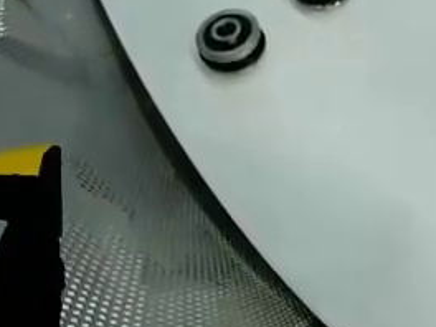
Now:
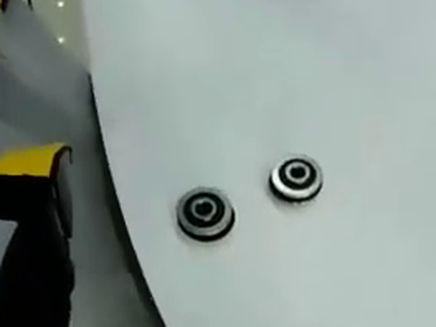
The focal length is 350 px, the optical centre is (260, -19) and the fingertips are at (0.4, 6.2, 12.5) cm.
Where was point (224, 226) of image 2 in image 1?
[252, 47]
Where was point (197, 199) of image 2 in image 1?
[217, 22]
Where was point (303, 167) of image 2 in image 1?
out of view
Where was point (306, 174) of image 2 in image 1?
out of view
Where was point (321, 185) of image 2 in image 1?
out of view
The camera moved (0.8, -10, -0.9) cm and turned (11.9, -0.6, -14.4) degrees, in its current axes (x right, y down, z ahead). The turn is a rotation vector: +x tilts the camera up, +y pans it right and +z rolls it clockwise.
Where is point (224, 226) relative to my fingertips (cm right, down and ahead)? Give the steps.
Same point in image 1: (252, 47)
Lens distortion: too large to triangulate
Depth by eye ≈ 20.8 cm
Right of the camera ≈ -2.6 cm
Down from the camera ≈ 17.8 cm
From the fingertips = (right, down, depth) - fingertips = (-2.6, 17.8, 20.8) - (0.4, 6.2, 12.5) = (-3.0, 11.6, 8.3) cm
Between the fingers? no
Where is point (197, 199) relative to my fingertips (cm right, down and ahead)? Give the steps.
Same point in image 1: (217, 22)
Lens distortion: too large to triangulate
Depth by eye ≈ 22.7 cm
Right of the camera ≈ -4.8 cm
Down from the camera ≈ 16.6 cm
From the fingertips = (right, down, depth) - fingertips = (-4.8, 16.6, 22.7) - (0.4, 6.2, 12.5) = (-5.2, 10.4, 10.2) cm
Between the fingers? no
